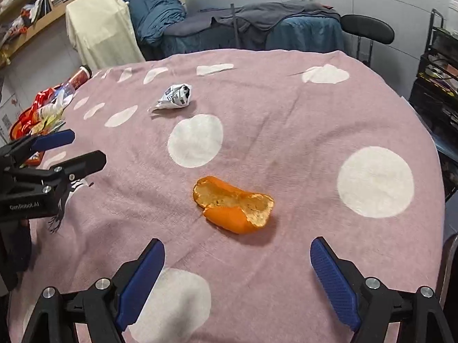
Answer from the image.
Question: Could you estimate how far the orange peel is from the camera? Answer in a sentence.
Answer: The orange peel sits about 180 millimetres away.

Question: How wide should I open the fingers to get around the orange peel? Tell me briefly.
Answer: About 38 millimetres across.

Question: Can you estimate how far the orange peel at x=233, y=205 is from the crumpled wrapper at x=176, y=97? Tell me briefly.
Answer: About 162 millimetres apart.

